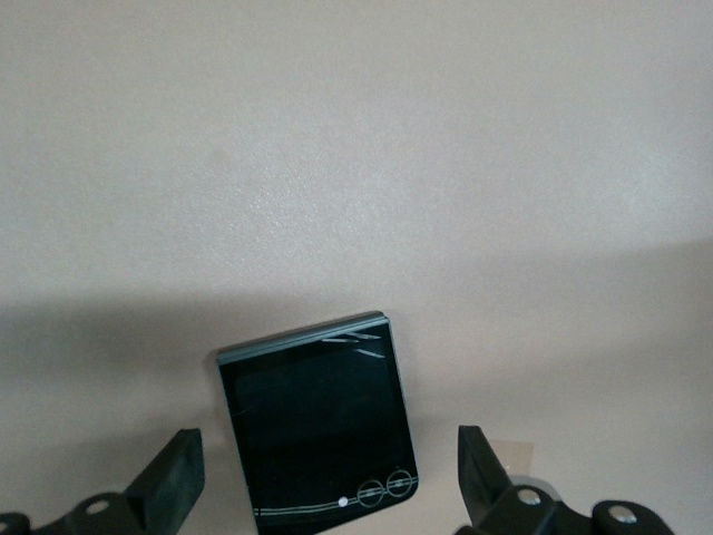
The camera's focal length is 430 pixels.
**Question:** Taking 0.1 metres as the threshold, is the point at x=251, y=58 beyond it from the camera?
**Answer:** yep

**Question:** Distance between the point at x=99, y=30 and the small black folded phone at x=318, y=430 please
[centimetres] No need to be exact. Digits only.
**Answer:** 18

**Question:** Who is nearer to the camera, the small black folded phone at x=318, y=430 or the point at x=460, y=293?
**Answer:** small black folded phone at x=318, y=430

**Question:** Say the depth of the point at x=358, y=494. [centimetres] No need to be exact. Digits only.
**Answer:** 19

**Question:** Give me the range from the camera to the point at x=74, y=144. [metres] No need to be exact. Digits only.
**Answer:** 0.16

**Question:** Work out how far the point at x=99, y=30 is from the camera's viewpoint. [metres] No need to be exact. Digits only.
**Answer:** 0.17

